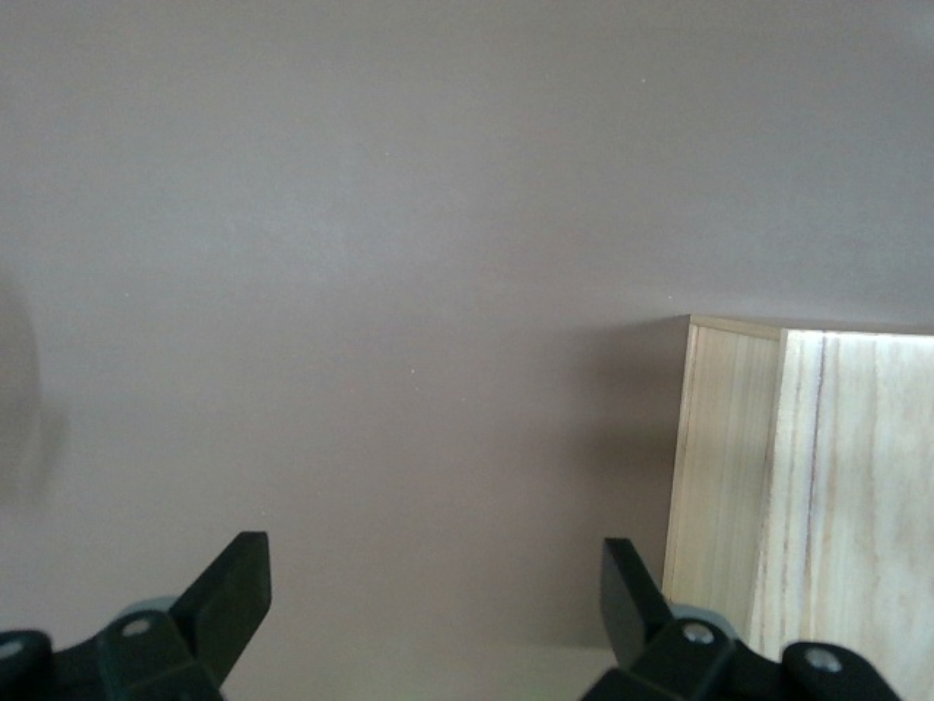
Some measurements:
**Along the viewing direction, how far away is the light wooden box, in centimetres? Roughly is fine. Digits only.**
44

